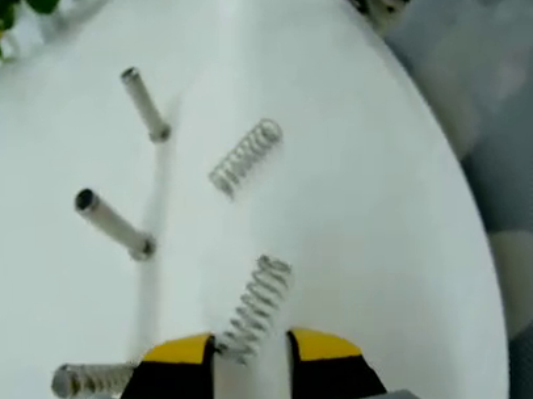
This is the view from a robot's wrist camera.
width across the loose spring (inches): 0.8
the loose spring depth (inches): 5.1
